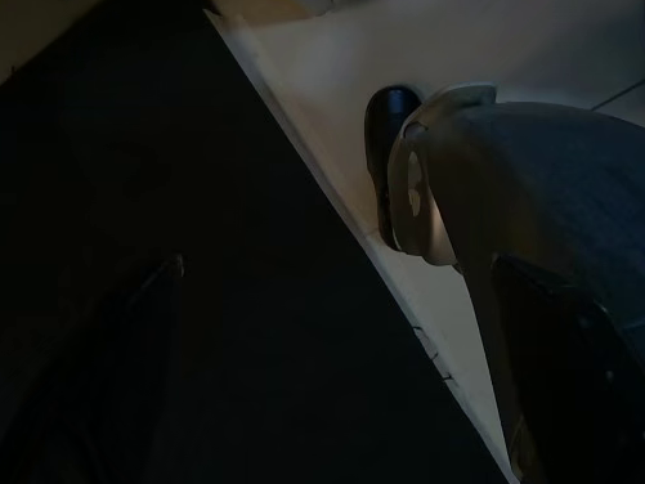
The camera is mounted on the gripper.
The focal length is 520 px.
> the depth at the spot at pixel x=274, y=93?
Roughly 57.9 centimetres.
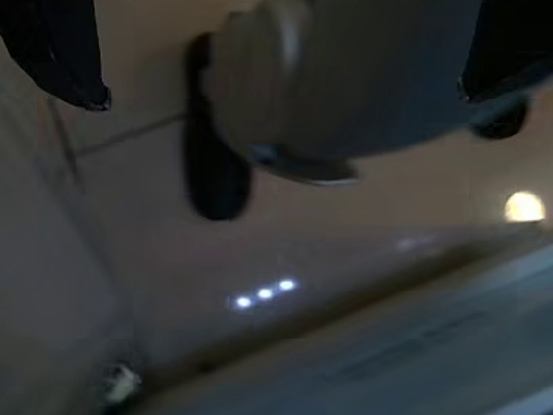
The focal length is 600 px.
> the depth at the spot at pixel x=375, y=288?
Roughly 63.5 centimetres.
